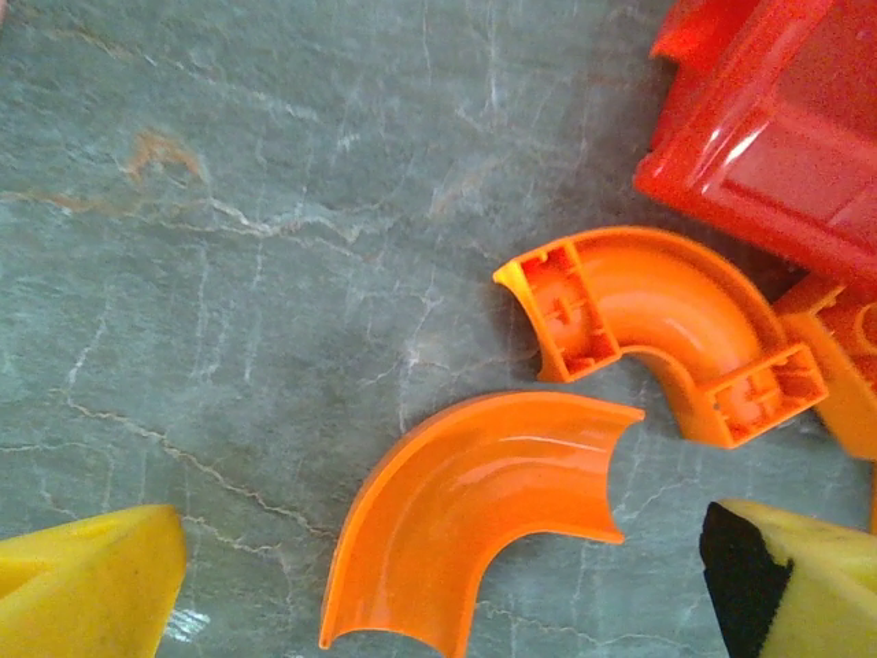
Prompt: Should the operator aim the camera further right or left to frame the orange brick at column 843, row 372 in the middle?
[A] right [B] left
Response: A

Prompt: After mirroring the image top-to-bottom, is the red containers at column 768, row 122 on the right or left side?
[A] left [B] right
Response: B

Prompt: Taking rightward in the camera view as positive, is the sideways position of the orange brick at column 843, row 372 minus that of the gripper negative or positive?
[A] positive [B] negative
Response: A

